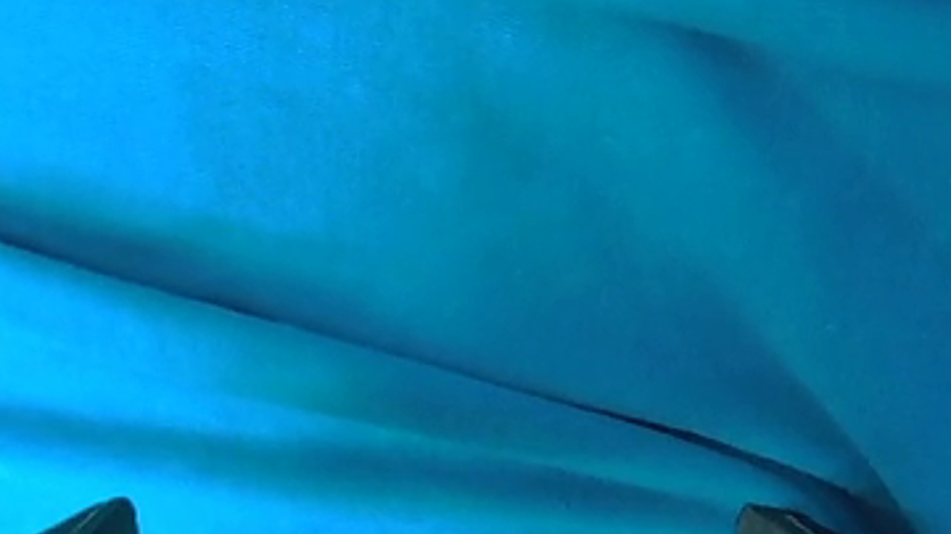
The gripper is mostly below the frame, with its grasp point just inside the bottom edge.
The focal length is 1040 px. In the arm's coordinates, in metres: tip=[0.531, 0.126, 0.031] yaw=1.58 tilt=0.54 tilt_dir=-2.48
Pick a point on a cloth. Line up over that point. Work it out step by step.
Cloth: pixel (453, 175)
Where the gripper would land: (469, 474)
Gap right in the image ~ -0.003 m
Gap up in the image ~ 0.047 m
Image right, in the arm's axes = (cos(yaw), sin(yaw)) = (cos(1.58), sin(1.58)) = (-0.009, 1.000)
Image up, in the arm's axes = (-sin(yaw), cos(yaw)) = (-1.000, -0.009)
Move = gap right * image right + gap up * image up = -0.003 * (-0.009, 1.000) + 0.047 * (-1.000, -0.009) = (-0.047, -0.003) m
Goal = tip + move = (0.531, 0.126) + (-0.047, -0.003) = (0.484, 0.123) m
Length of the move = sqrt((-0.047)**2 + (-0.003)**2) = 0.047 m
Lined up before the move (within 0.02 m)? 0.047 >= 0.02, so no
